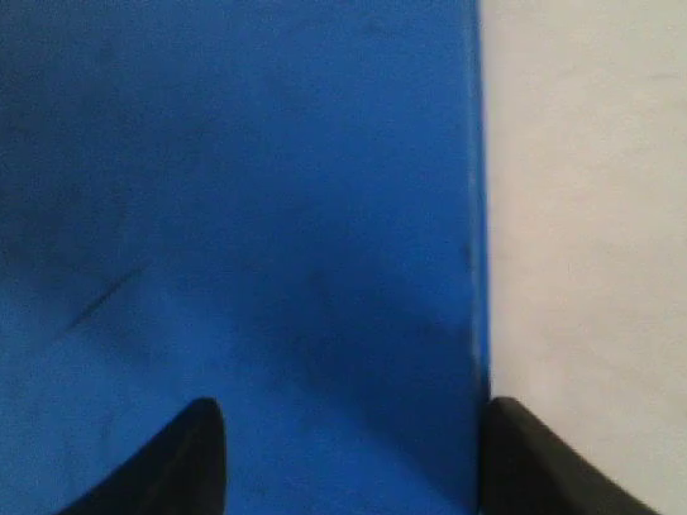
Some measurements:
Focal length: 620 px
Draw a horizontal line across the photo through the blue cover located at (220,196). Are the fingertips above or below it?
Below.

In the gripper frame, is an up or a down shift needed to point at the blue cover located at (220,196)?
Up.

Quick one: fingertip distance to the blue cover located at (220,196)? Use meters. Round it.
~0.06 m.

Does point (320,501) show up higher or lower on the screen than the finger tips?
Lower.

